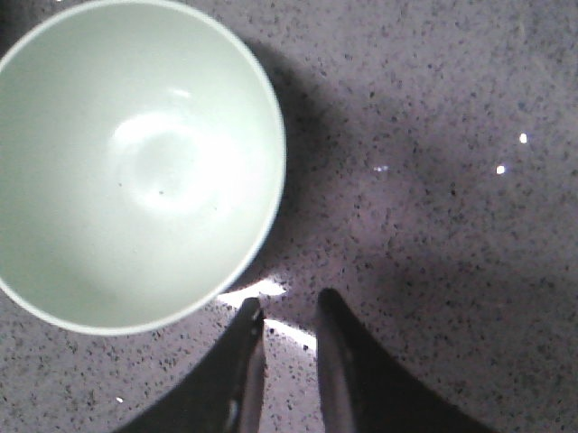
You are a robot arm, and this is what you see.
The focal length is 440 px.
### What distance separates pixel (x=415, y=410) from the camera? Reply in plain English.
Pixel (x=415, y=410) is at a depth of 6.4 cm.

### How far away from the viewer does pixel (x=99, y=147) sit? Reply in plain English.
Along the camera's viewing axis, pixel (x=99, y=147) is 21.8 cm out.

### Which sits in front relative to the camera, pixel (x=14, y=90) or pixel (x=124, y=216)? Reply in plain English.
When pixel (x=14, y=90) and pixel (x=124, y=216) are compared by distance to the camera, the closer is pixel (x=14, y=90).

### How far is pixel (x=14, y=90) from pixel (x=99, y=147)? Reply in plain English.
Going straight from pixel (x=14, y=90) to pixel (x=99, y=147) covers 4.3 cm.

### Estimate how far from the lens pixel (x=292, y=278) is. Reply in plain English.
The z-distance from the camera to pixel (x=292, y=278) is 21.2 cm.

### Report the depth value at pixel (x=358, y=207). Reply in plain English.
Relative to the camera, pixel (x=358, y=207) sits at a depth of 21.1 cm.

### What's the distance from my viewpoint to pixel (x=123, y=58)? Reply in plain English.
The range from the camera to pixel (x=123, y=58) is 19.4 cm.

